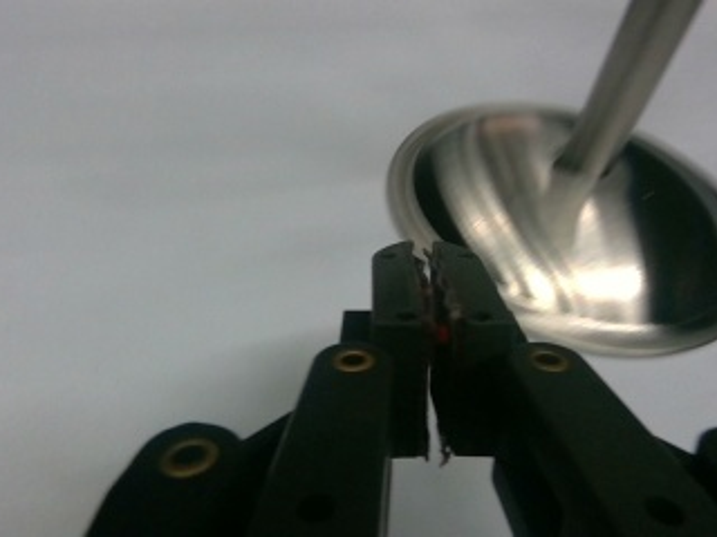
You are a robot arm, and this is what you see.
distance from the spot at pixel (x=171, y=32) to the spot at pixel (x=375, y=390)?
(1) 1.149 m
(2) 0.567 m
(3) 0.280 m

3

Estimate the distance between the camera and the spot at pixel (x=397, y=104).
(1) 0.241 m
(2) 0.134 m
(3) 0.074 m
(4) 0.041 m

1

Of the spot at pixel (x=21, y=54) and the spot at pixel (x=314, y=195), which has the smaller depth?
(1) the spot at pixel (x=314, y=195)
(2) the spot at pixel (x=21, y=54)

1

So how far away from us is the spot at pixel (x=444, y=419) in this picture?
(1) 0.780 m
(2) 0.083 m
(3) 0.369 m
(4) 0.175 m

2

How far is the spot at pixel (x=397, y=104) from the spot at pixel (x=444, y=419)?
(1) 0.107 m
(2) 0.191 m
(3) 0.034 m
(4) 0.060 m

2

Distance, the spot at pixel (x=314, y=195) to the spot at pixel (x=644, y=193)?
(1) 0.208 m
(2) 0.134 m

2

